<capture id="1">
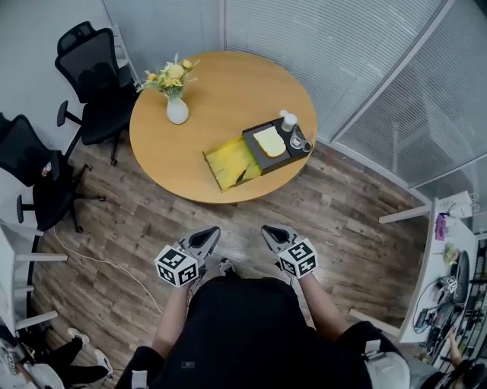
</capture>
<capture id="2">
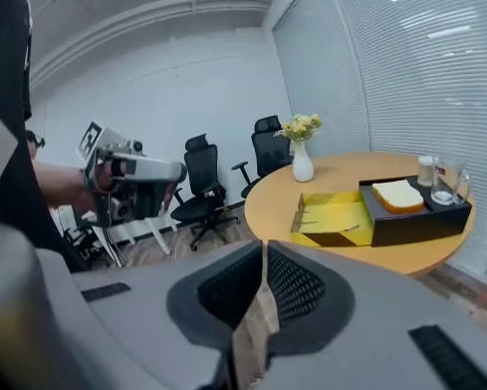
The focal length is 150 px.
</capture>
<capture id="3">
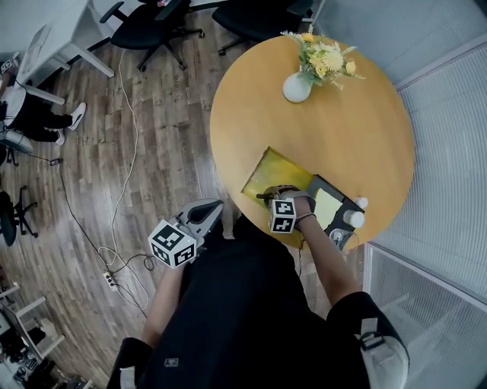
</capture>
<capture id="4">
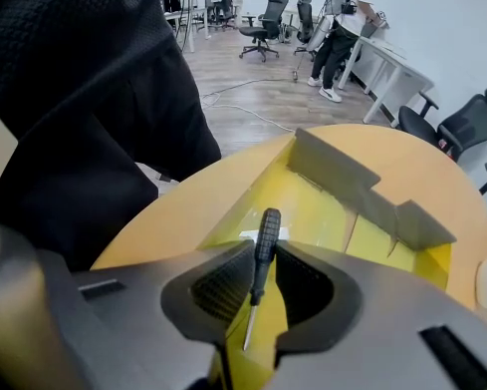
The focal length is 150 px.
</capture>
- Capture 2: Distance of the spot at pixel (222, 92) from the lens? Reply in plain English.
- The range from the camera to the spot at pixel (222, 92) is 1.68 m.
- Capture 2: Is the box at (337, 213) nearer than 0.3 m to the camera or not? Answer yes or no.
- no
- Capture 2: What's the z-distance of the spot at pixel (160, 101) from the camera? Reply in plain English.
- The depth of the spot at pixel (160, 101) is 1.61 m.
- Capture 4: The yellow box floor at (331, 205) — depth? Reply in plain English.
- From the look of it, the yellow box floor at (331, 205) is 0.13 m from the camera.
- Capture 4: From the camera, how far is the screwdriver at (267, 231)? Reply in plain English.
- The distance from the camera to the screwdriver at (267, 231) comes out to 0.11 m.
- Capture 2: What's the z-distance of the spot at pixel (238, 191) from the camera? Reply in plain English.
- The distance from the camera to the spot at pixel (238, 191) is 2.17 m.
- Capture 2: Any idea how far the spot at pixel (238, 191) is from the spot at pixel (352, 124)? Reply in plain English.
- Straight-line distance, the spot at pixel (238, 191) to the spot at pixel (352, 124): 1.64 m.
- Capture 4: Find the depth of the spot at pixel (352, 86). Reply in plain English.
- The distance between the lens and the spot at pixel (352, 86) is 1.51 m.
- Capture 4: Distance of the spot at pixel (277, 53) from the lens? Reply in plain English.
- From the lens, the spot at pixel (277, 53) is about 1.77 m away.
